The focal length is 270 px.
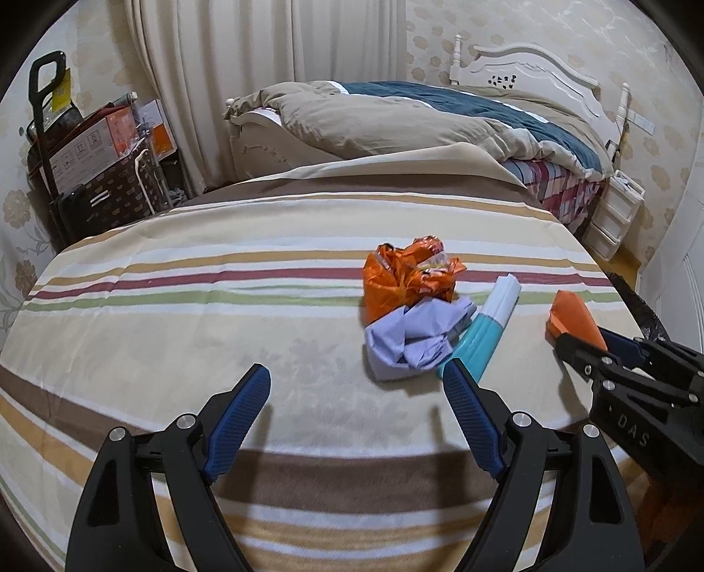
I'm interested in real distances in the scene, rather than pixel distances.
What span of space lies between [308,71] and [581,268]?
6.482 feet

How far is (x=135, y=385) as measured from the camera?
122 millimetres

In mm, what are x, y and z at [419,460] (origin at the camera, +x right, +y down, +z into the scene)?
(30, 76, 105)

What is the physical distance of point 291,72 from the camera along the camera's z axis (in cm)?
126.7

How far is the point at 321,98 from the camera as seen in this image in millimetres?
518

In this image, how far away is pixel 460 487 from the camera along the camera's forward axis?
0.094 meters

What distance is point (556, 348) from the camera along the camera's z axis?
0.448ft

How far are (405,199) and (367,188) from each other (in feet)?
0.144

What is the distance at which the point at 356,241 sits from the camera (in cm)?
21.0

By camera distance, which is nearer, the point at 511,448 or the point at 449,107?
the point at 511,448

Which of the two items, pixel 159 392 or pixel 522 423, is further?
pixel 159 392

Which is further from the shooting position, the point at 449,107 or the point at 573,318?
the point at 449,107

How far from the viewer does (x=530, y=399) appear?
120 mm

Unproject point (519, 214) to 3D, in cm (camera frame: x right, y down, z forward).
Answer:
(18.4, -9.0, 24.8)

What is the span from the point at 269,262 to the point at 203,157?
1.736 metres

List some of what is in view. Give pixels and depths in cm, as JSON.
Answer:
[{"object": "sheet", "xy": [220, 345], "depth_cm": 14.7}, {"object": "lilac paper", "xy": [409, 343], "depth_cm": 13.1}, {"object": "bed", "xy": [440, 115], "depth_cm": 36.3}, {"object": "wrapper", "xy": [409, 273], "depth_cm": 14.3}]

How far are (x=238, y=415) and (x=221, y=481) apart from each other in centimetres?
5.3

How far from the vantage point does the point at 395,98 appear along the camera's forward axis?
1.720 ft
